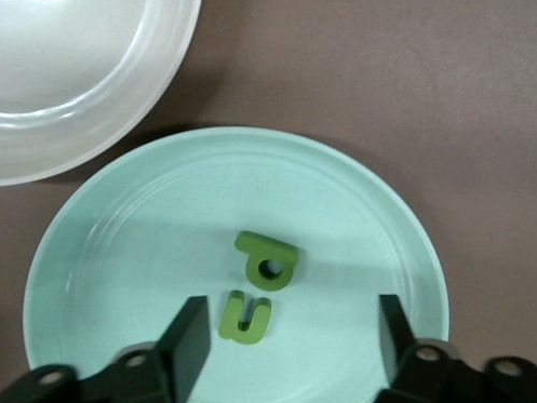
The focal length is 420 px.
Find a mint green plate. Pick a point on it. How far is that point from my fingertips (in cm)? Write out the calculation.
Where the fingertips would meet: pixel (293, 310), depth ≈ 16.4 cm
Mint green plate: pixel (142, 240), depth ≈ 21.0 cm
Ahead = object depth - fingertip depth = 21.0 - 16.4 = 4.6 cm
Right of the fingertips ≈ -7.9 cm
Down from the fingertips ≈ -1.8 cm
Straight-line distance = √(ahead² + right² + down²) = √(4.6² + (-7.9)² + (-1.8)²) = 9.3 cm
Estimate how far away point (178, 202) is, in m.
0.208
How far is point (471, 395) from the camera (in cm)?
10.1
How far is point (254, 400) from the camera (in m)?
0.231
